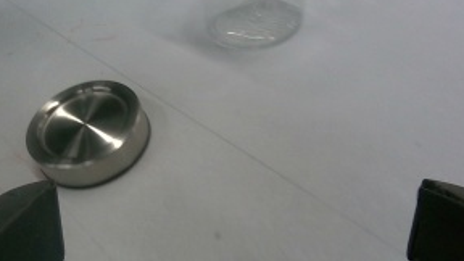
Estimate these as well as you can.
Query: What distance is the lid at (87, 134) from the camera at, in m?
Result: The lid at (87, 134) lies at roughly 0.205 meters from the camera.
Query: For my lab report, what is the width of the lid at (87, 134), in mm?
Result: The lid at (87, 134) measures 68 millimeters across.
